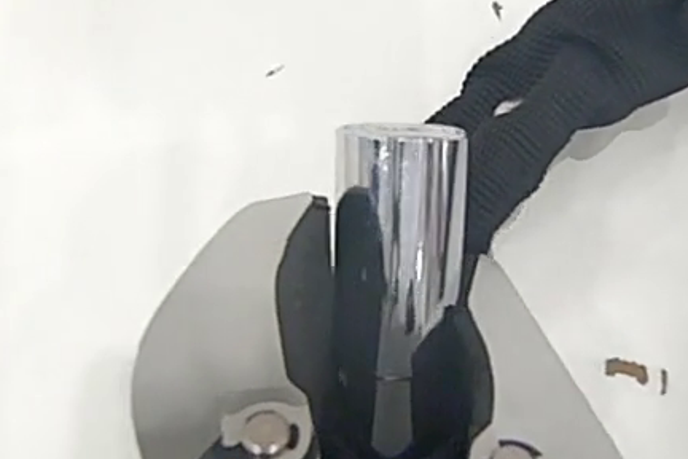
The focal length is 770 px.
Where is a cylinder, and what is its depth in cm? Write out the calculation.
Location: (397, 246)
Endpoints: (390, 456), (402, 125)
Apparent size = sqrt((402 - 390)^2 + (456 - 125)^2) = 331 px
Actual size: about 4.6 cm
Distance = focal length * actual size / apparent size = 770 * 4.6 / 331 = 10.7 cm
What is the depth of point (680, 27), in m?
0.143
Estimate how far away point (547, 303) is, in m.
0.143
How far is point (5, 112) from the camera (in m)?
0.151
